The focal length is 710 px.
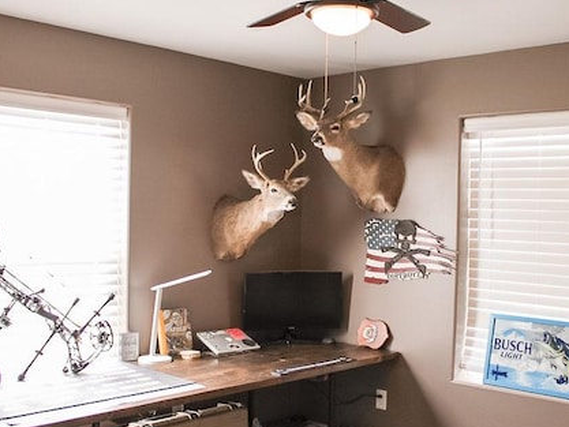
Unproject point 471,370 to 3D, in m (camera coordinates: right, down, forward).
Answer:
(1.11, 0.94, 4.18)

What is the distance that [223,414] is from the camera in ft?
12.6

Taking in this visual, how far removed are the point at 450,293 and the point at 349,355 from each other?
2.31ft

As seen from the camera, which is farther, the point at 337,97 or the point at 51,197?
the point at 337,97

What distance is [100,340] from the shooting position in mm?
3654

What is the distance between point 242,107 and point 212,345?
154 centimetres

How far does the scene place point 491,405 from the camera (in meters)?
3.99

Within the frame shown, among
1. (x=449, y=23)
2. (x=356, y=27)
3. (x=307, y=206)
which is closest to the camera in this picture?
(x=356, y=27)

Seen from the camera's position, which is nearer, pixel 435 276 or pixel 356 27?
pixel 356 27

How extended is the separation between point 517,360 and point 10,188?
2844 mm

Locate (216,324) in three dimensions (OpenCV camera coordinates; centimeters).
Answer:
(-43, 69, 448)

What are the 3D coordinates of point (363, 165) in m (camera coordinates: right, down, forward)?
(0.48, -0.29, 4.28)

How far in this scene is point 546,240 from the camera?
387cm

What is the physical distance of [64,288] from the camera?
3.78 metres

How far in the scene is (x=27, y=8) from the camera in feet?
11.2

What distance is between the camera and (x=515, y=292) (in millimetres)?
4003

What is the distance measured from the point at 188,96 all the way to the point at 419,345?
2.06 meters

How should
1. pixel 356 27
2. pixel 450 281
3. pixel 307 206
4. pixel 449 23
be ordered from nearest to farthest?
pixel 356 27, pixel 449 23, pixel 450 281, pixel 307 206

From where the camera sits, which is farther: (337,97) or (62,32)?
(337,97)

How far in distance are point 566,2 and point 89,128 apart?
245 cm

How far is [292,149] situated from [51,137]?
1780mm

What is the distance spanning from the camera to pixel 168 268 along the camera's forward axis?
420cm

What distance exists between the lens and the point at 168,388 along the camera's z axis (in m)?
3.27
